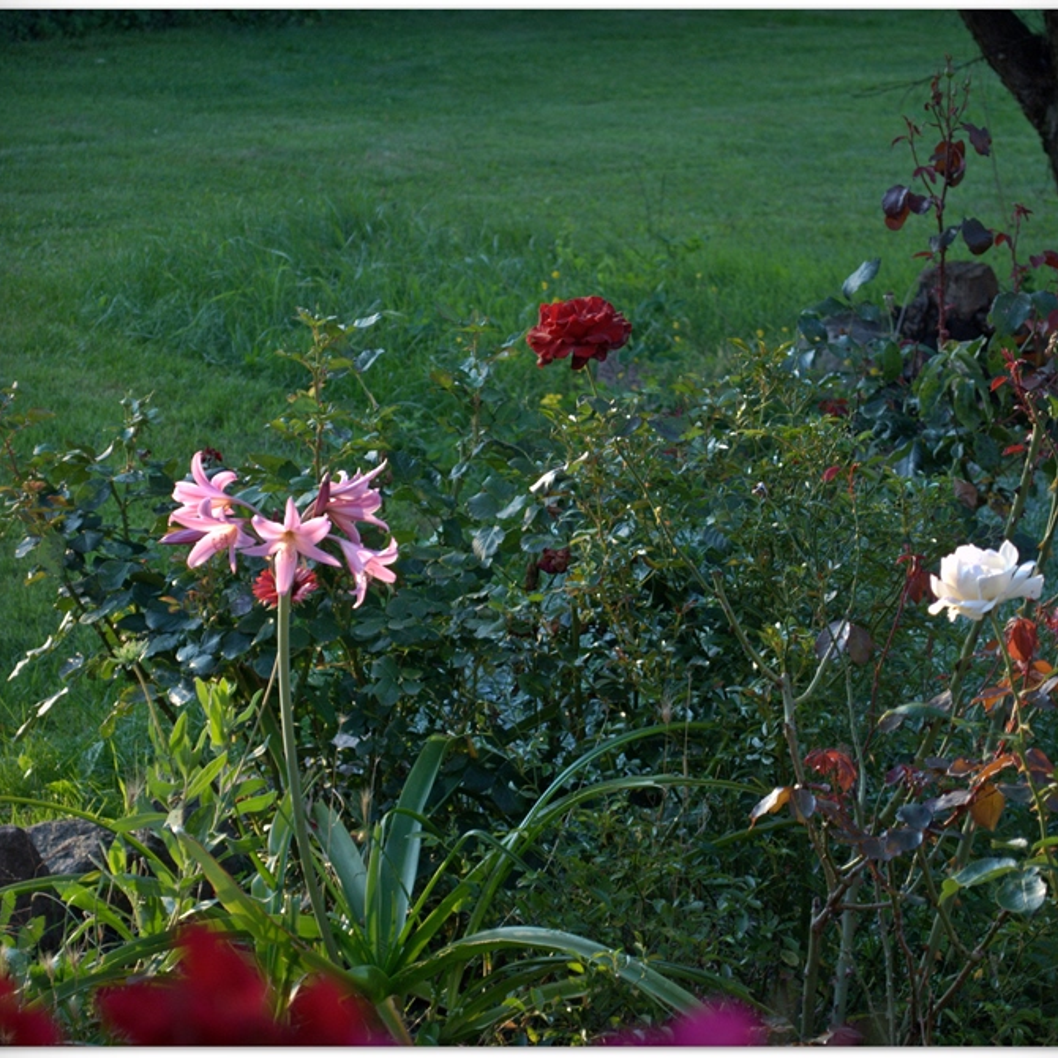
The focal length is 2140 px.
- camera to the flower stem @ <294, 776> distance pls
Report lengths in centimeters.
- 258.6 cm
